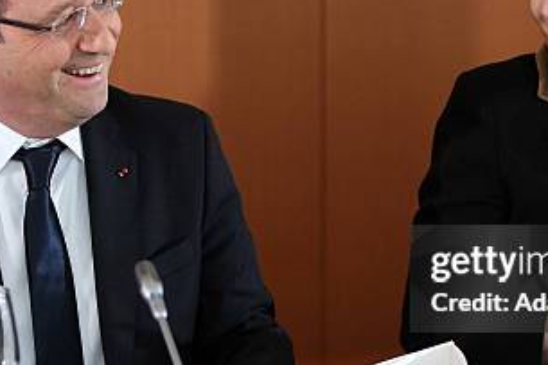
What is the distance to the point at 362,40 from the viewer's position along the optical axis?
14.3 ft

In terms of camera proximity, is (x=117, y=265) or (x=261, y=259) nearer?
(x=117, y=265)

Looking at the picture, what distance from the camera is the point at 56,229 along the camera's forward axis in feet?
9.09

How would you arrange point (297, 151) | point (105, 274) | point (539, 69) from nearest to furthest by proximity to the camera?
point (105, 274)
point (539, 69)
point (297, 151)

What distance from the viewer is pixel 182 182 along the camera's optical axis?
2945mm

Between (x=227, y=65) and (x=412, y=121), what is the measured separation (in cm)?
47

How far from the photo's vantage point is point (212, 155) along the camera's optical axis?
118 inches

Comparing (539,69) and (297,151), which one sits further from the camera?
(297,151)

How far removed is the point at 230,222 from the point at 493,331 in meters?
0.52

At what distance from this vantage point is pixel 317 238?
445 centimetres

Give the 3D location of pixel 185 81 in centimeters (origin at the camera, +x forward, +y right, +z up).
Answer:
(428, -20, 23)

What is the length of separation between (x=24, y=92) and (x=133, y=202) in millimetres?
246

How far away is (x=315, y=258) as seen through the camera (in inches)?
176

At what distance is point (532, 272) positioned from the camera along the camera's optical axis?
10.7 feet

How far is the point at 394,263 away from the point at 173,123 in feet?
5.22

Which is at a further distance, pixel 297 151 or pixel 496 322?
pixel 297 151

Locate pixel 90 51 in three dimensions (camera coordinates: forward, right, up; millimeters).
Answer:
(2767, -273, 195)

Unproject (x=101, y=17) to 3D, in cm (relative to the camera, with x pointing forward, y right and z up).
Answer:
(279, -26, 25)

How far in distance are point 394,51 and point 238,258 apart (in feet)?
4.99

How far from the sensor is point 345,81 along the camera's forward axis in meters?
4.37

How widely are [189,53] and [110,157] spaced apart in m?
1.41

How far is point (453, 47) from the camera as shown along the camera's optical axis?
4414 mm

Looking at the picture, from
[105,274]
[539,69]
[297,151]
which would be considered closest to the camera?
[105,274]
